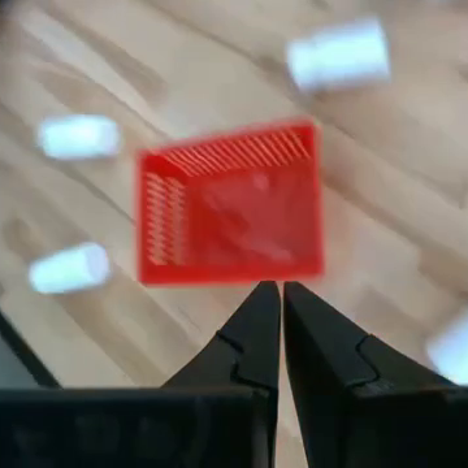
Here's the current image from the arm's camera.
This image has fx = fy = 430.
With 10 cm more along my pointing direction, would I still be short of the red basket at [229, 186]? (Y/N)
Y.
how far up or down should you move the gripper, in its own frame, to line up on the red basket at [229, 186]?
Go 40 mm down.
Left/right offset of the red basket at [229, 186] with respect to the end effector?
28 mm to the left, approximately.
